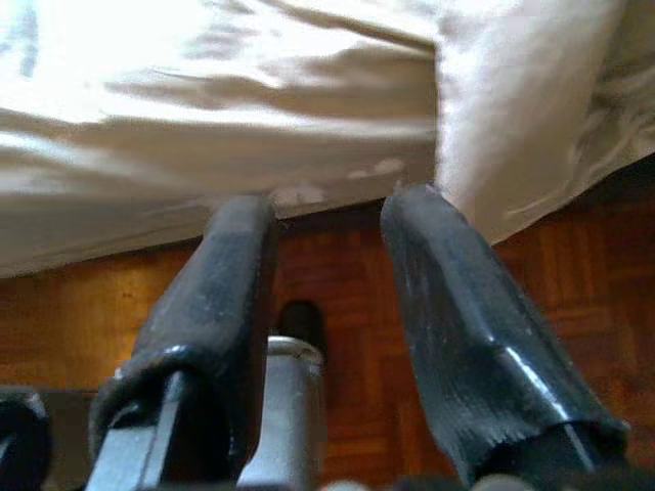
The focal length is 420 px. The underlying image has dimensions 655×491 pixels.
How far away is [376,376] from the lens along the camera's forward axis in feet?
2.222

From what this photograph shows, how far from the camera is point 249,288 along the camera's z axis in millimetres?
63

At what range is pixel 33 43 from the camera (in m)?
0.236

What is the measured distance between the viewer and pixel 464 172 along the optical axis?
8.44 inches

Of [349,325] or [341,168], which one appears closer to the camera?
[341,168]

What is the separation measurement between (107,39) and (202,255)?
0.226 metres

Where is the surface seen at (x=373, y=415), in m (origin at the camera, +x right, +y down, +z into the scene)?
(0.080, 0.288, 0.676)

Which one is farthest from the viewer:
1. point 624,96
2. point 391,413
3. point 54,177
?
point 391,413

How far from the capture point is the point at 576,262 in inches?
26.51

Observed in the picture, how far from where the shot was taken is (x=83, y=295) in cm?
69.9

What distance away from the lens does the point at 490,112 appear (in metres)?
0.197

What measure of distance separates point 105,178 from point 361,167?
173 mm

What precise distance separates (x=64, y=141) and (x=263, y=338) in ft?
0.817

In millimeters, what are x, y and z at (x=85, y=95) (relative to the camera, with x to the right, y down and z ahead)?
(-140, -86, 237)

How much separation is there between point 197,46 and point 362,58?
94 millimetres

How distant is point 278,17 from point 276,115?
53mm

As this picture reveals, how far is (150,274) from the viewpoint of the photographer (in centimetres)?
70.3

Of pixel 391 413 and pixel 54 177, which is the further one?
pixel 391 413

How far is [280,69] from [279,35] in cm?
1.8

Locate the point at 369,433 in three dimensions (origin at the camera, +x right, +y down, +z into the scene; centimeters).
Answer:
(7.5, 31.7, 67.5)

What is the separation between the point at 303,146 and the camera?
0.259 m

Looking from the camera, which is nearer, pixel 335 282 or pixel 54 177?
pixel 54 177

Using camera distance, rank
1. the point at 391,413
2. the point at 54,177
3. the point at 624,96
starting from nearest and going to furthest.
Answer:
1. the point at 624,96
2. the point at 54,177
3. the point at 391,413
